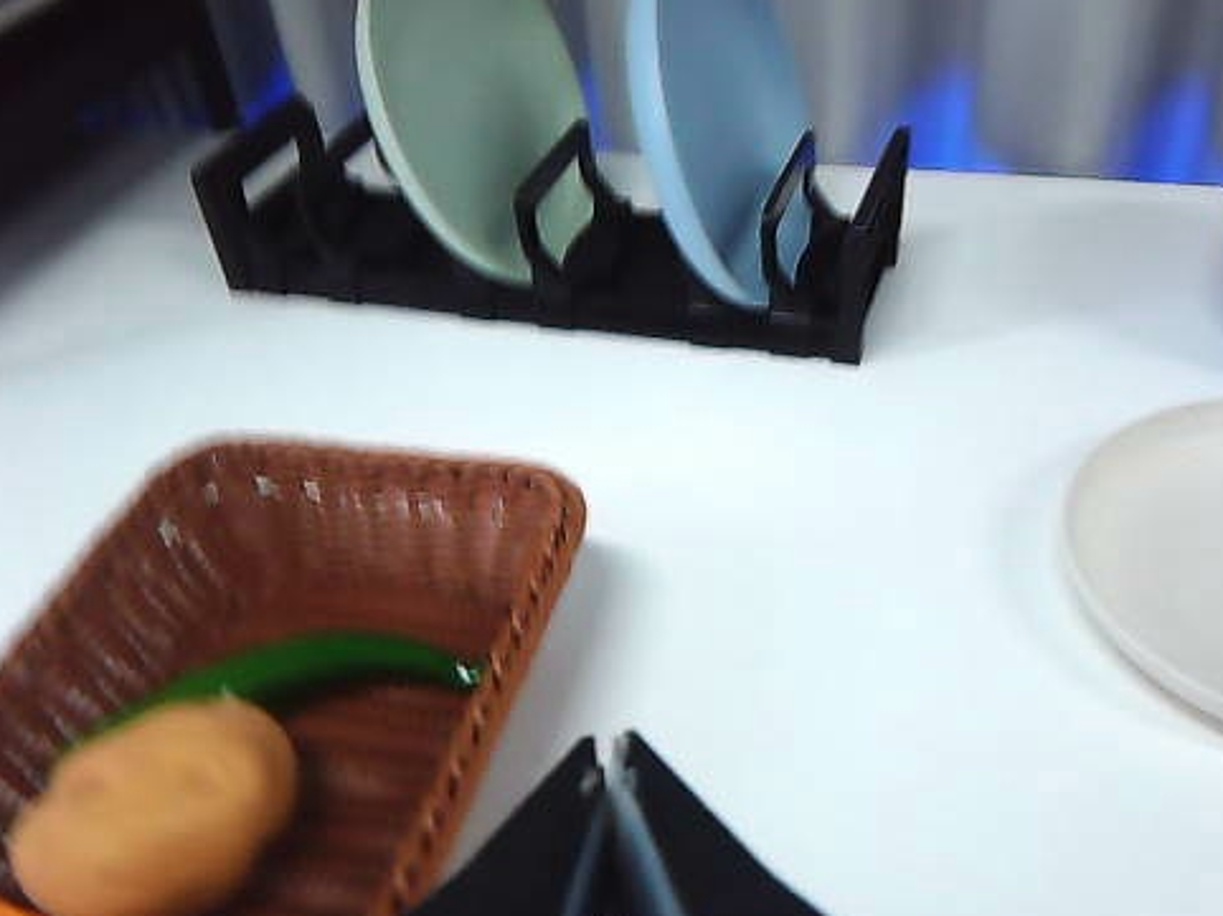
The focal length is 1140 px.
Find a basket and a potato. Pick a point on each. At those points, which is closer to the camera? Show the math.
Basket: pixel (255, 541), depth ≈ 49.6 cm
Potato: pixel (153, 820), depth ≈ 34.6 cm
Comparison: 34.6 < 49.6
Answer: potato
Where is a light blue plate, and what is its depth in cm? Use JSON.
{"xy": [719, 102], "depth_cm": 61.3}
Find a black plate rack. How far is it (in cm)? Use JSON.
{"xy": [328, 237], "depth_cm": 68.7}
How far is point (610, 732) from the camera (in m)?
0.443
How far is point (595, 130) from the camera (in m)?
0.806
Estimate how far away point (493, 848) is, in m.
0.100
